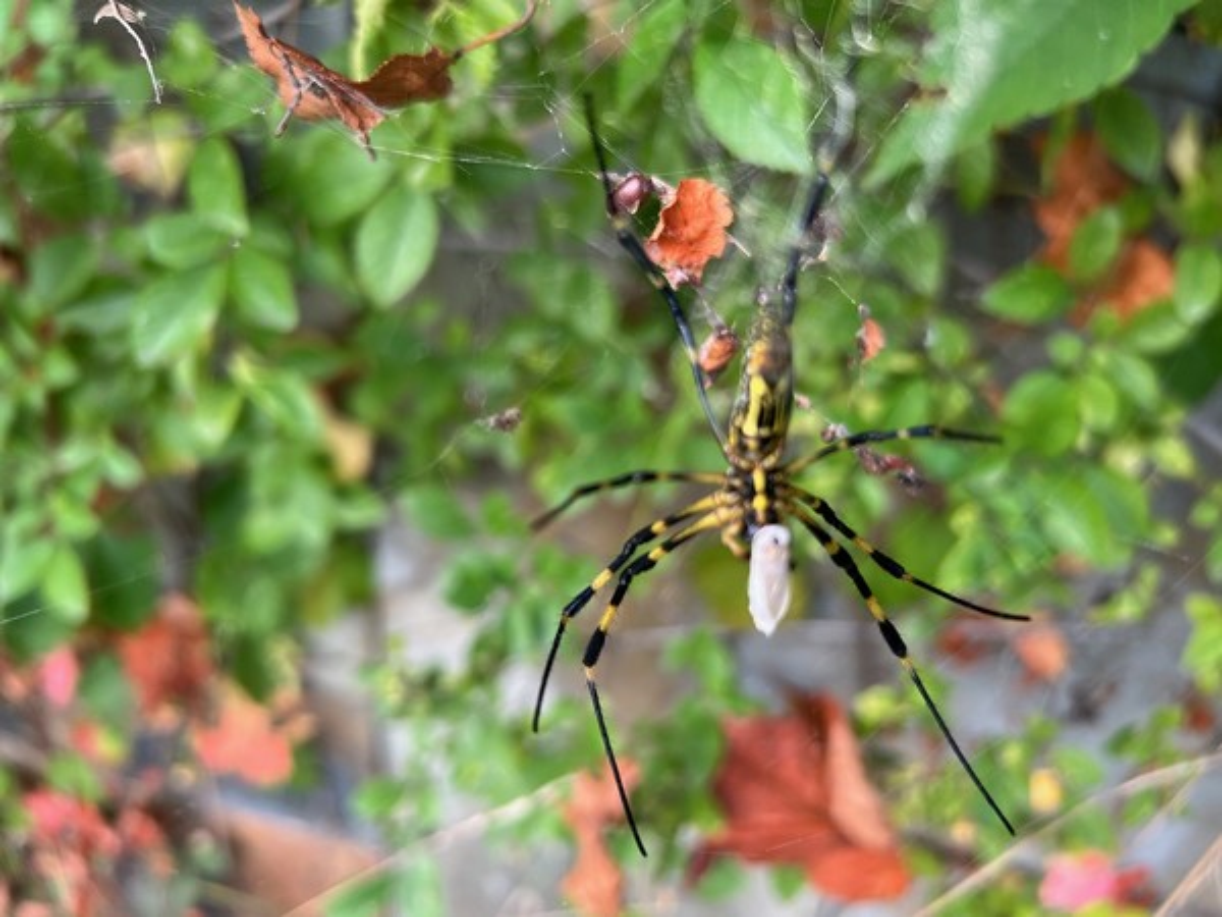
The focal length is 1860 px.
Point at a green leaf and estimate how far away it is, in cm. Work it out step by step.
Pixel: (754, 104)
Opposite edges: (707, 43), (807, 172)
Apparent size = sqrt((807 - 707)^2 + (172 - 43)^2) = 163 px
Actual size ≈ 2.0 cm
Depth = focal length * actual size / apparent size = 1860 * 2.0 / 163 = 22.8 cm
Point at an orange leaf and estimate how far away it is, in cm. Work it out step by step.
Pixel: (805, 803)
Opposite edges: (732, 720), (889, 897)
Apparent size = sqrt((889 - 732)^2 + (897 - 720)^2) = 237 px
Actual size ≈ 4.2 cm
Depth = focal length * actual size / apparent size = 1860 * 4.2 / 237 = 33.0 cm
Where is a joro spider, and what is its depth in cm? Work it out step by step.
Pixel: (746, 496)
Opposite edges: (587, 104), (642, 850)
Apparent size = sqrt((642 - 587)^2 + (850 - 104)^2) = 748 px
Actual size ≈ 9.4 cm
Depth = focal length * actual size / apparent size = 1860 * 9.4 / 748 = 23.4 cm
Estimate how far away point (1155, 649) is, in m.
0.34
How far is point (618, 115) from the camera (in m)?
0.24
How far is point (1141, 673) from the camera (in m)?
0.34
